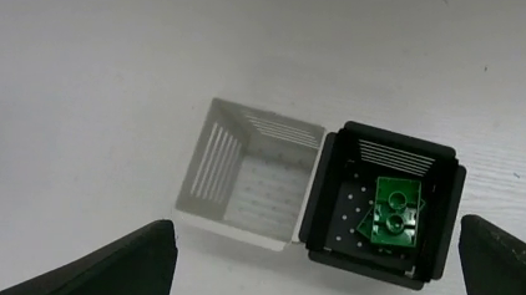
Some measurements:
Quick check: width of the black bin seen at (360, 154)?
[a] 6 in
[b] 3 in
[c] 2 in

[b]

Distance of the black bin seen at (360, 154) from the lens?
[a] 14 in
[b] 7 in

[a]

